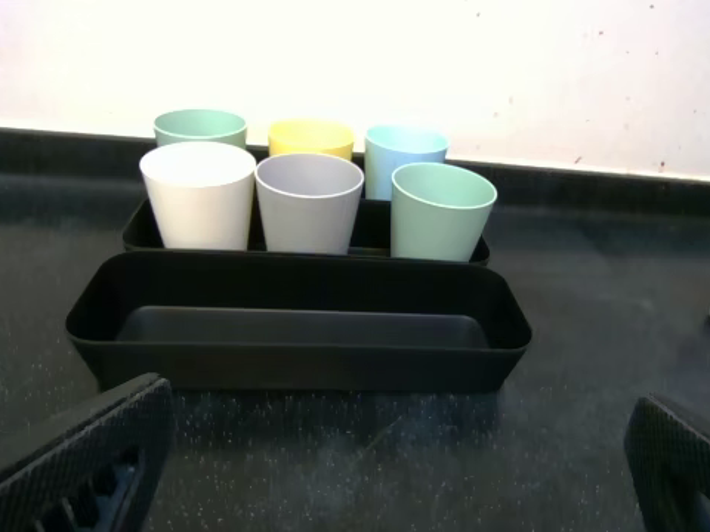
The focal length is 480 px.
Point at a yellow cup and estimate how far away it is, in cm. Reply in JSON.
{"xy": [295, 135], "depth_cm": 40.6}
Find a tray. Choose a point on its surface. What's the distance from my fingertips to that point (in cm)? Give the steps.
Where the fingertips would meet: at (376, 444), depth ~ 9.6 cm
Tray: at (219, 319), depth ~ 32.6 cm
Forward = object depth - fingertip depth = 32.6 - 9.6 = 23.0 cm
Right of the fingertips ~ -10.6 cm
Down from the fingertips ~ 0.0 cm
Total distance = sqrt(forward**2 + right**2 + down**2) = sqrt(23.0**2 + (-10.6)**2 + 0.0**2) = 25.3 cm
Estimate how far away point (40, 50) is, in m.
0.413
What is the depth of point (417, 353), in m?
0.264
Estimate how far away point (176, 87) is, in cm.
43.8
